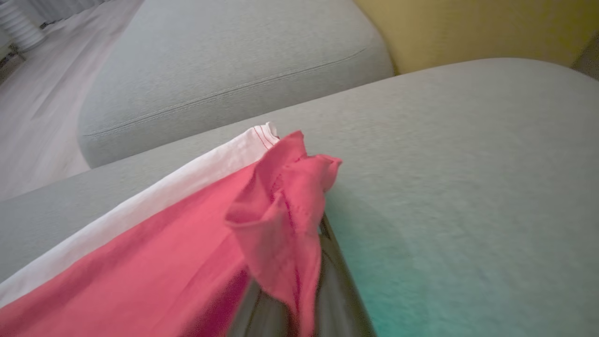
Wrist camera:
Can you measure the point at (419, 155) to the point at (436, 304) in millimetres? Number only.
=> 101
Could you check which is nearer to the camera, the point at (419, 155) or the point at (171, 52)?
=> point at (419, 155)
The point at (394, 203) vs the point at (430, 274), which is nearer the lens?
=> point at (430, 274)
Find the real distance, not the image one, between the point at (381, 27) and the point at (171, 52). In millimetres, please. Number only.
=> 359
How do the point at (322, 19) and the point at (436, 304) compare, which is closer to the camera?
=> point at (436, 304)
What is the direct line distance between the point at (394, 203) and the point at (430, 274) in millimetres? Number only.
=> 45
